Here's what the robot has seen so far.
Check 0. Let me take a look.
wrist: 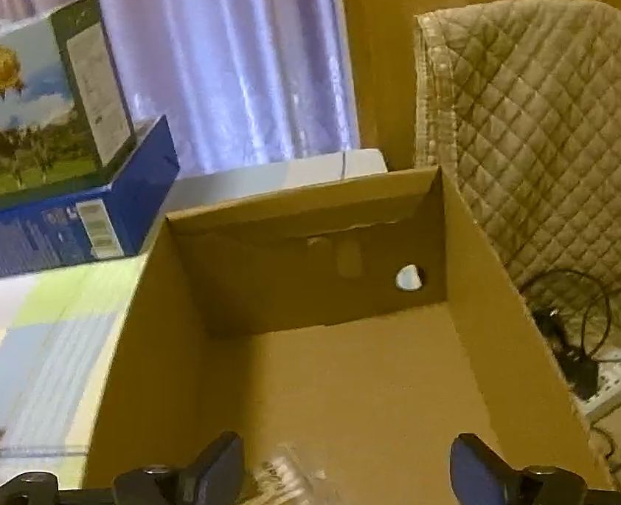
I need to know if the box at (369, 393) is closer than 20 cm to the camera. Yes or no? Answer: No
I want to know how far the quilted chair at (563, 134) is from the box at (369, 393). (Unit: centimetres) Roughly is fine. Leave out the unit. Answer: 47
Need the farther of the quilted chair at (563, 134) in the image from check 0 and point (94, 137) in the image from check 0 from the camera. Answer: quilted chair at (563, 134) in the image from check 0
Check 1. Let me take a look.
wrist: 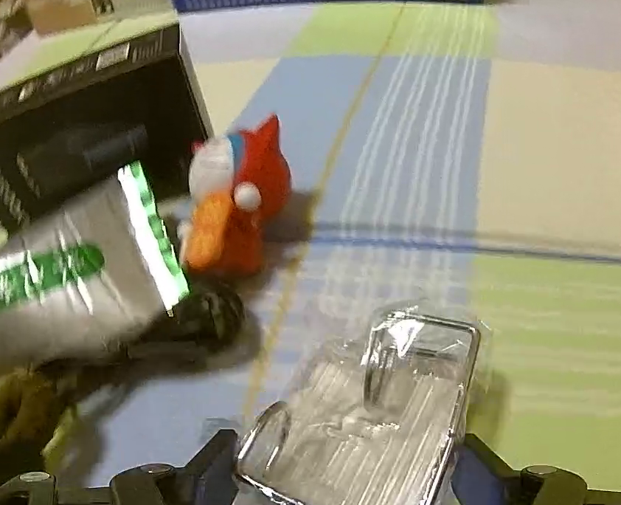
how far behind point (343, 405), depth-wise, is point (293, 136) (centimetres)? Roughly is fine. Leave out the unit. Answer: 18
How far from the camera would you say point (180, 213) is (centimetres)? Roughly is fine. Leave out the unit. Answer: 28
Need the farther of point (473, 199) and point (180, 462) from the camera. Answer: point (473, 199)
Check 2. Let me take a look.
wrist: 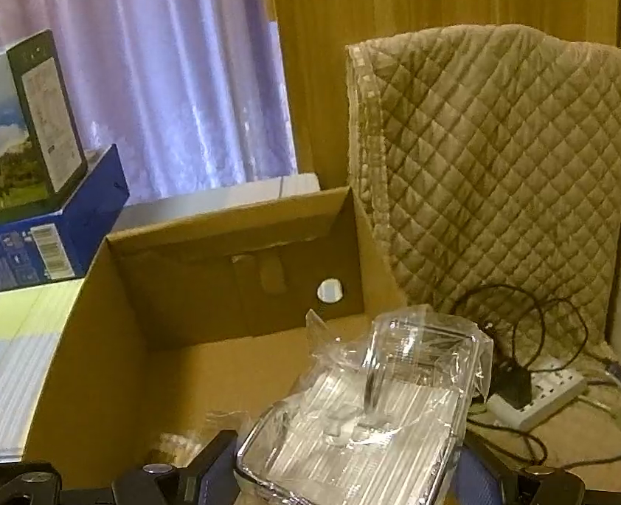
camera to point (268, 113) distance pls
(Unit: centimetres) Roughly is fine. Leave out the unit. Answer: 157
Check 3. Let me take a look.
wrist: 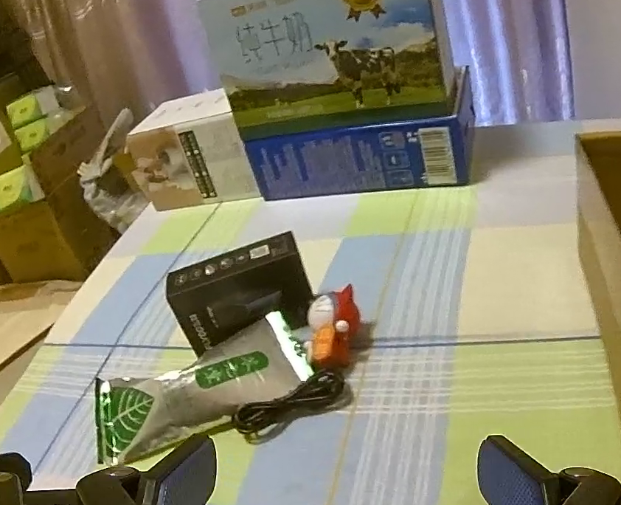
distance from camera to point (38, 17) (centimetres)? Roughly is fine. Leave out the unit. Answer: 181
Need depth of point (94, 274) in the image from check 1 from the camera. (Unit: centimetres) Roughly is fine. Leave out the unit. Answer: 22
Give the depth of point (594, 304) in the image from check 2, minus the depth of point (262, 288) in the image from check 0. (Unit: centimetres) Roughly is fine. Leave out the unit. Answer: 38
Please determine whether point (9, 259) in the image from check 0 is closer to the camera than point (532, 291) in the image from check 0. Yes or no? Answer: Yes
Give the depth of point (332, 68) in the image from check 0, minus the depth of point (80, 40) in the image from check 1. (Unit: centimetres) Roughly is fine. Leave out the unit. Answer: 98
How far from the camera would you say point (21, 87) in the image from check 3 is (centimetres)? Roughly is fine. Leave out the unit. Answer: 188
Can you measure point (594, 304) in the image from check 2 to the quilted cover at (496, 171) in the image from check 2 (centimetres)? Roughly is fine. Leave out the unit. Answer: 30
